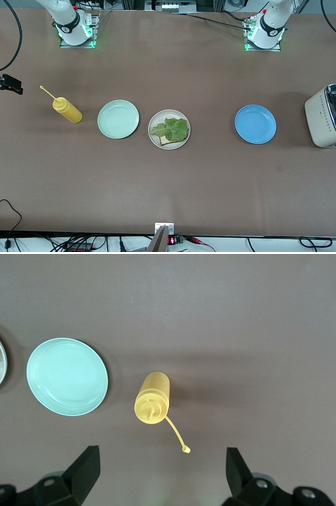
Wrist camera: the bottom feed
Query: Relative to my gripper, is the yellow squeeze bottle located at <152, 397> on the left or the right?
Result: Confirmed: left.
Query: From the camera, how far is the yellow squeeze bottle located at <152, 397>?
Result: The camera is 39 cm from the yellow squeeze bottle located at <152, 397>.
